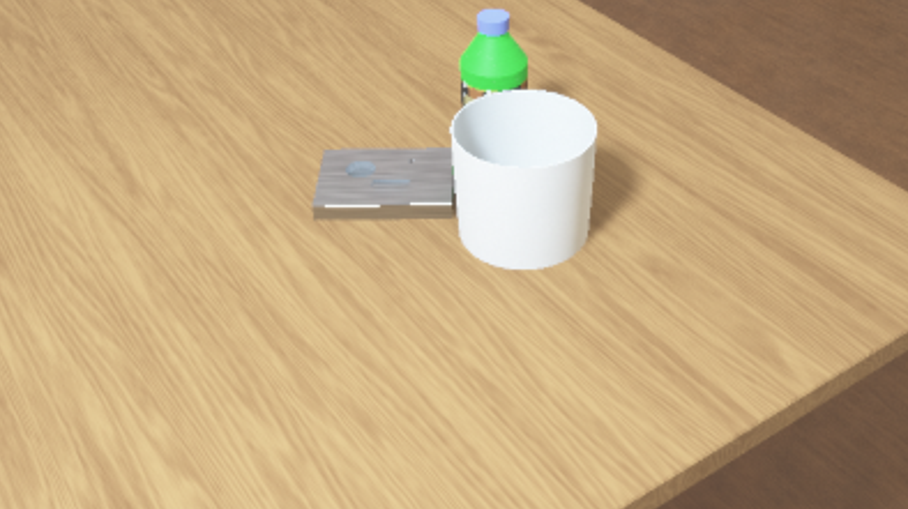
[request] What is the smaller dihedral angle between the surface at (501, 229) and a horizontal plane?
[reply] roughly 88°
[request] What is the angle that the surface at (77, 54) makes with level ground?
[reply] roughly 0°
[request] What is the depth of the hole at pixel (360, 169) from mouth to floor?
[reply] roughly 0.9 centimeters
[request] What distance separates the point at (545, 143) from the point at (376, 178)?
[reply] roughly 16.8 centimeters
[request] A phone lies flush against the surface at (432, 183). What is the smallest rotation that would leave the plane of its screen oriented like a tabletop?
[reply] roughly 0°
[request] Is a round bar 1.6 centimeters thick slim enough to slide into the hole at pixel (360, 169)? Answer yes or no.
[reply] yes
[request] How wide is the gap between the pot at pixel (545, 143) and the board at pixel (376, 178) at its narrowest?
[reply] roughly 0.8 centimeters
